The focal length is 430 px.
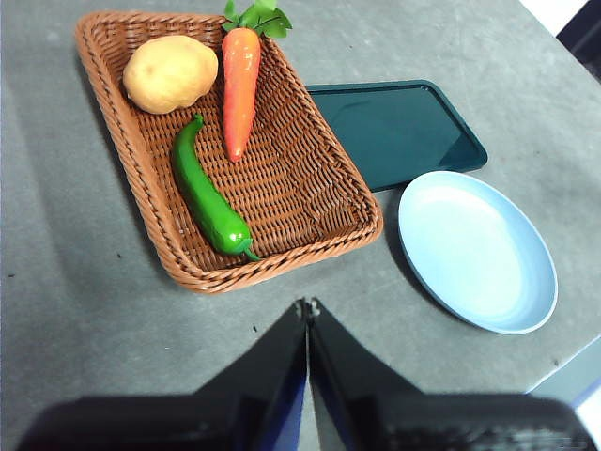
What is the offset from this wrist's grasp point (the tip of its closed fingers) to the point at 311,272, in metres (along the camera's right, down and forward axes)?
(0.004, 0.017, 0.267)

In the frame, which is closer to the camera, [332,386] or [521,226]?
[332,386]

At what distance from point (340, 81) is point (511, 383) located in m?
0.414

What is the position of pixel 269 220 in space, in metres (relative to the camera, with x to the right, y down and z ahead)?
(-0.036, -0.006, 0.401)

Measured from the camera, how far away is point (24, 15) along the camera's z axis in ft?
1.464

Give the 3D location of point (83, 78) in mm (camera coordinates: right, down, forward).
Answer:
(-224, -148, 428)

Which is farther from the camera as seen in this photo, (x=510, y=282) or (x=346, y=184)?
(x=510, y=282)

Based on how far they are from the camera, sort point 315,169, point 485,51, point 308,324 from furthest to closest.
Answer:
point 485,51
point 315,169
point 308,324

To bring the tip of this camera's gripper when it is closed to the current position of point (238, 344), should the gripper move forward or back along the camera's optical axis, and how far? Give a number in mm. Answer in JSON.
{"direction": "forward", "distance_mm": 208}

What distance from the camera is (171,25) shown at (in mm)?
432

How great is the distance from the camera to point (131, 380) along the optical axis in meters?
0.302

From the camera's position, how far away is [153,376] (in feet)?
1.010

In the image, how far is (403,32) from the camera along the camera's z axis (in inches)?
28.13

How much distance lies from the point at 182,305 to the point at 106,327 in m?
0.056

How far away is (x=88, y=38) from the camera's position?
1.234 ft

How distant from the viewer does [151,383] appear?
1.001 ft

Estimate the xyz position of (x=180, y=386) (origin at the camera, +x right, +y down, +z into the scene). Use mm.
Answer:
(-92, 116, 310)

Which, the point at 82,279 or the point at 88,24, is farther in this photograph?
the point at 88,24

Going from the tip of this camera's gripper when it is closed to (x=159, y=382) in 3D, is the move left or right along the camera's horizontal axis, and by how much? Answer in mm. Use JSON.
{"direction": "left", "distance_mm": 106}

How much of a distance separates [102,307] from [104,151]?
0.151 meters

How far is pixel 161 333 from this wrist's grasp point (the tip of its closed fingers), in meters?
0.229

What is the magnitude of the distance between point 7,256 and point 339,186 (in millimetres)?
273

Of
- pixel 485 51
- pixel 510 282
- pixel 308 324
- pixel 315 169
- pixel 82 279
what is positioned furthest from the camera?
pixel 485 51

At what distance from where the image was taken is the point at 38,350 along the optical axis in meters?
0.292

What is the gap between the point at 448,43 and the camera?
0.749 metres

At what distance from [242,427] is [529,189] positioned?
633mm

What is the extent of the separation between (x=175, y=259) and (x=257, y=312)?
0.096 m
